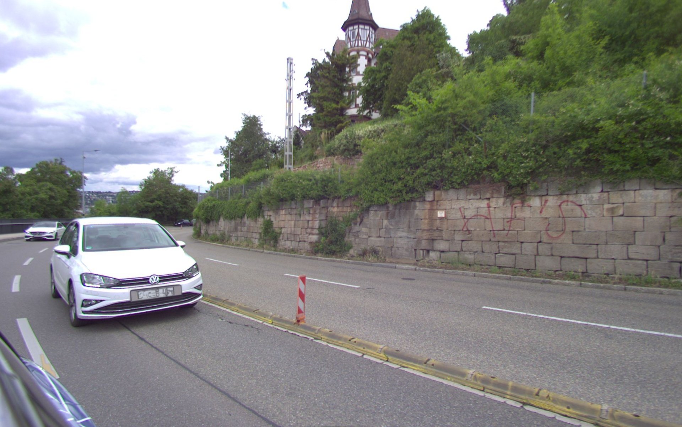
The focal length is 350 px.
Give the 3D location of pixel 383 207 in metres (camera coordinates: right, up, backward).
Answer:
(1.63, 0.14, -12.17)

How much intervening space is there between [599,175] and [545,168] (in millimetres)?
1112

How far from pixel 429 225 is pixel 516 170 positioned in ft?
9.40

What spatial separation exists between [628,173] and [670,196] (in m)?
0.83

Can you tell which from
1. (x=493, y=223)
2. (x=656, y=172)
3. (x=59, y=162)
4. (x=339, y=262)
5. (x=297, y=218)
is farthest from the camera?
(x=59, y=162)

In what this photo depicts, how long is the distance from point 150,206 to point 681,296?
7499 centimetres

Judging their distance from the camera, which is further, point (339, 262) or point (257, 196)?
point (257, 196)

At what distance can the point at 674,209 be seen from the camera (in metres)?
7.24

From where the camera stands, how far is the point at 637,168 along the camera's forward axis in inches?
303

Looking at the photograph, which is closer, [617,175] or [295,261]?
[617,175]

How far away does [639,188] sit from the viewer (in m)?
7.56

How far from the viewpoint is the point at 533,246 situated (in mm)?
8854

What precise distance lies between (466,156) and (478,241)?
2.31 m

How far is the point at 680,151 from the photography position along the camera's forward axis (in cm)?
729

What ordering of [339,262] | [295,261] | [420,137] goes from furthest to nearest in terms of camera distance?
[295,261] > [339,262] > [420,137]

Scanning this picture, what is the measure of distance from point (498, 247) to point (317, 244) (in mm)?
7333

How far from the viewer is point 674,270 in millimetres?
7223

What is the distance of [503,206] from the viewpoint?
30.7 feet

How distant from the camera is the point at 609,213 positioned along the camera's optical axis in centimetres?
788

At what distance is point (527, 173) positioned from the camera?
29.5ft

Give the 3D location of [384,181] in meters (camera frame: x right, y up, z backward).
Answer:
(1.63, 1.01, -11.95)

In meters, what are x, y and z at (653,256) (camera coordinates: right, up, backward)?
(6.67, -0.91, -7.45)

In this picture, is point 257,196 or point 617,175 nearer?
point 617,175
